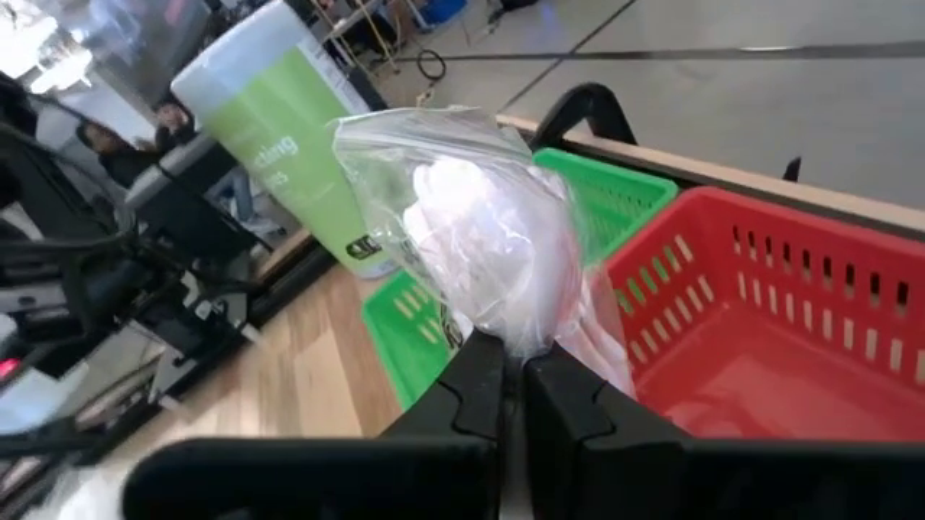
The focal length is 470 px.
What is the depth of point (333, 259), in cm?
49.9
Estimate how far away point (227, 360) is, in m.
0.48
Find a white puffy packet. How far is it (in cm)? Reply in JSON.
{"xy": [467, 210], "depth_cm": 10.0}
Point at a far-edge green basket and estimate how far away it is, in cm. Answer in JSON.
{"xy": [622, 195], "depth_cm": 23.8}
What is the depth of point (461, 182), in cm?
10.2
